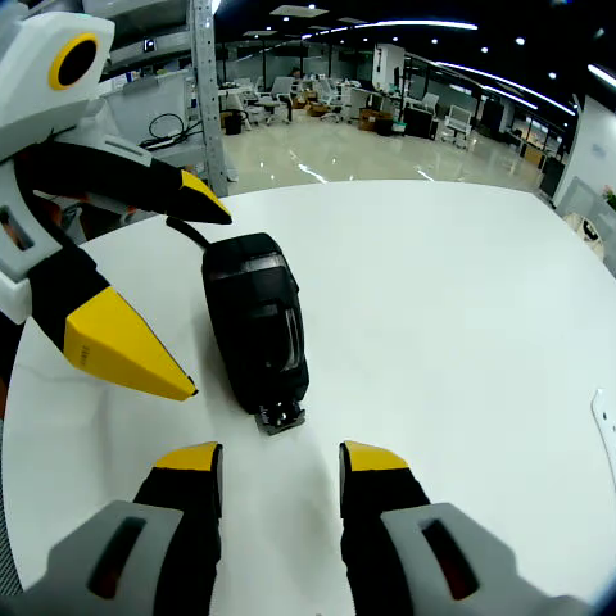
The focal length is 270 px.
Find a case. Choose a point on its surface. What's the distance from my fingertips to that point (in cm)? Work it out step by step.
Where the fingertips would meet: at (293, 441), depth ≈ 12.5 cm
Case: at (256, 327), depth ≈ 12.8 cm
Forward = object depth − fingertip depth = 12.8 − 12.5 = 0.3 cm
Right of the fingertips ≈ -1.8 cm
Down from the fingertips ≈ -5.7 cm
Straight-line distance = √(forward² + right² + down²) = √(0.3² + (-1.8)² + (-5.7)²) = 6.0 cm
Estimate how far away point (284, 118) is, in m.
3.487
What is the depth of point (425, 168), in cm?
250.4
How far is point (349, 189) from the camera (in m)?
0.364
